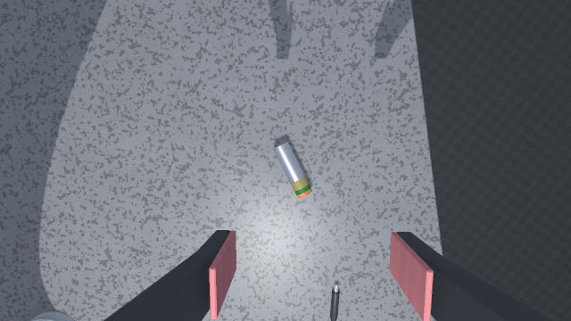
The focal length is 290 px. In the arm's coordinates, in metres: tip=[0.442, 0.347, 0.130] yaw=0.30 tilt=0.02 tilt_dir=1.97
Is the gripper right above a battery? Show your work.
Battery: pixel (293, 169)
Spot straight below the gripper: (300, 178)
Offset right in the picture ≈ -0.010 m
Offset up in the picture ≈ 0.011 m
Picture right, in the arm's axes = (cos(yaw), sin(yaw)) = (cos(0.30), sin(0.30)) = (0.955, 0.296)
Picture up, in the arm's axes = (-sin(yaw), cos(yaw)) = (-0.296, 0.955)
Move = offset right × picture right + offset up × picture up = -0.010 × (0.955, 0.296) + 0.011 × (-0.296, 0.955) = (-0.013, 0.008) m
Target = tip + move = (0.442, 0.347) + (-0.013, 0.008) = (0.429, 0.355) m
Distance to move = √((-0.013)² + 0.008²) = 0.015 m
Lined up (within 0.02 m)? 0.015 < 0.02, so yes
